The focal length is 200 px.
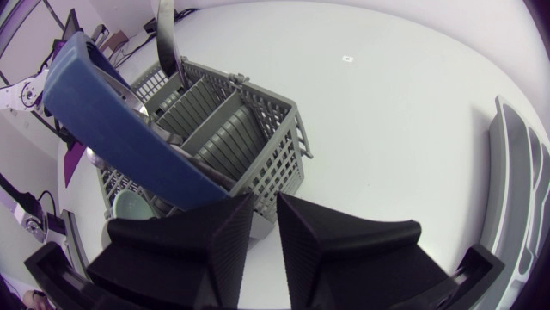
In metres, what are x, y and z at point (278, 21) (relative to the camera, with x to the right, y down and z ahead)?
(0.027, -0.307, 0.418)

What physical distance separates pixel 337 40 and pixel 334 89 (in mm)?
145

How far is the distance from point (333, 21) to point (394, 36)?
14.4 cm

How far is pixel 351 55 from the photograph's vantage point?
11.57 inches

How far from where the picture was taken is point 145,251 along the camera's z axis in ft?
0.130

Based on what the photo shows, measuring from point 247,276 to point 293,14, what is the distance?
55.1cm

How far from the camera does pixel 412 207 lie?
16.0cm

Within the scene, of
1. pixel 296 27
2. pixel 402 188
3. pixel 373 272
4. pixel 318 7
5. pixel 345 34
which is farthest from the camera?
pixel 318 7

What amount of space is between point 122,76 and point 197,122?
0.710 metres

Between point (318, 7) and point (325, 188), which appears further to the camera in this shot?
point (318, 7)

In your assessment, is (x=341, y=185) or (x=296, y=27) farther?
(x=296, y=27)

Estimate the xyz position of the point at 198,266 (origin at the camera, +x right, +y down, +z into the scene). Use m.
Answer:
(-0.017, 0.030, 0.040)

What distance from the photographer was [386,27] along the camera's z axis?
31.8cm

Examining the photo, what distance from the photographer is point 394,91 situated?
0.236 m

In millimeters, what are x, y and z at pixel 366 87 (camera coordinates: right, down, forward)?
(146, -85, 253)

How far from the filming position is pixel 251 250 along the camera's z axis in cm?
18.8

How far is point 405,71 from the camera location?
24.7 centimetres

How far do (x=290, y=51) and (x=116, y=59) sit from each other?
1118 millimetres

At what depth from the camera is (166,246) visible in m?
0.039

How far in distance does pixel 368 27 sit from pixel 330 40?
0.108 meters

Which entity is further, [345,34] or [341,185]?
[345,34]

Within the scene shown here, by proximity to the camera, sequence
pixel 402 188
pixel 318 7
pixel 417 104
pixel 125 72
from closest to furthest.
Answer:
1. pixel 402 188
2. pixel 417 104
3. pixel 318 7
4. pixel 125 72

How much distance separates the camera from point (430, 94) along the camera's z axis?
21.6cm
